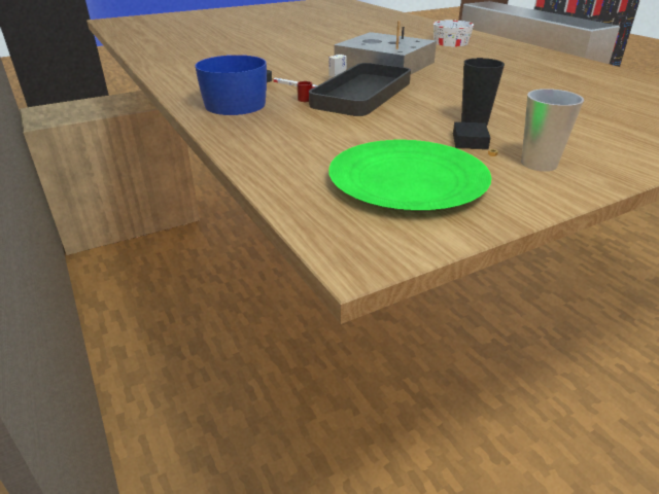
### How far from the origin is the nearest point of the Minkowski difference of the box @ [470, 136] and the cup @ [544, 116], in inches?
~2.1 inches

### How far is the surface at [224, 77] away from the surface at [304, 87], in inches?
~6.5 inches

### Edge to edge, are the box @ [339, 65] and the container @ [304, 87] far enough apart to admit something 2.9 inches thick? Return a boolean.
true

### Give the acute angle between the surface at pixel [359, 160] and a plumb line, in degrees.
~74°

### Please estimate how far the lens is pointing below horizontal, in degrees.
~34°

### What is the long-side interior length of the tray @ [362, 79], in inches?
~9.8 inches

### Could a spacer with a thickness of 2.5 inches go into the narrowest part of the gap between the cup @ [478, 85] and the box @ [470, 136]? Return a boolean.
false

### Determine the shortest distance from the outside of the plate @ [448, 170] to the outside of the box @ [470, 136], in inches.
~1.4 inches

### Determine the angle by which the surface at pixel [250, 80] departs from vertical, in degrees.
~3°

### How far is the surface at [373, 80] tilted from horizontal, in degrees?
~0°

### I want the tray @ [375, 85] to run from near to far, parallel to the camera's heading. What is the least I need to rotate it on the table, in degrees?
~28°

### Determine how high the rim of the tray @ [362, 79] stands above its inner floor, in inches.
~1.0 inches

